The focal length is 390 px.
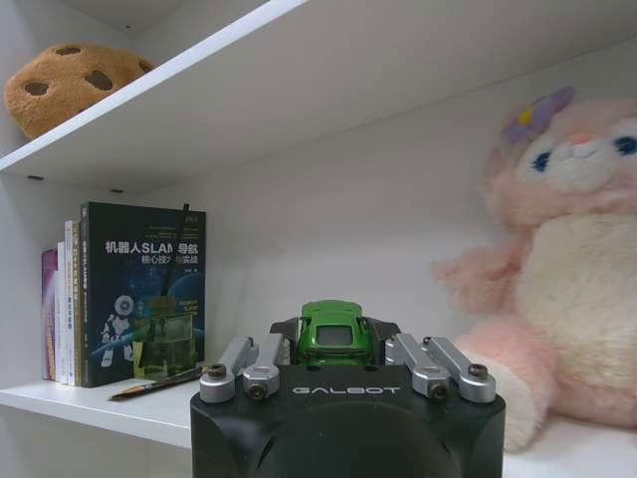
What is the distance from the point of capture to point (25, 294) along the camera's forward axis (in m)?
0.61

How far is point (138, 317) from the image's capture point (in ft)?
1.91

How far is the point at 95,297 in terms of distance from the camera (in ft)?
1.77

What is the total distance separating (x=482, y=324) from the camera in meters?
0.30

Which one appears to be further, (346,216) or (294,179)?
(294,179)

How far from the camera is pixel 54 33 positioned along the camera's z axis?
0.69 meters

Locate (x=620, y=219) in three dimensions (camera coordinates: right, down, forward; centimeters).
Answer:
(22.1, -1.6, 27.7)

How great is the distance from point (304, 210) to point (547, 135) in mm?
325

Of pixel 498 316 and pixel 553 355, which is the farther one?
pixel 498 316

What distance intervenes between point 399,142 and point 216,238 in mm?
346

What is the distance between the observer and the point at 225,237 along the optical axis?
653 mm

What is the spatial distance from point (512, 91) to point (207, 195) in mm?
485

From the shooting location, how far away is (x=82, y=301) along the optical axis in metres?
0.54

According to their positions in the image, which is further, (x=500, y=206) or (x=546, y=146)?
(x=500, y=206)

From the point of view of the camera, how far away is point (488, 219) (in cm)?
42.6

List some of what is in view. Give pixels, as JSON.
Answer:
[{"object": "glossy green toy car", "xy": [332, 336]}]

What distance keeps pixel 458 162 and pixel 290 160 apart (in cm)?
24.5

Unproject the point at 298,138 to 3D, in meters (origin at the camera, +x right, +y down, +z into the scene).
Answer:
(-0.021, -0.145, 0.549)
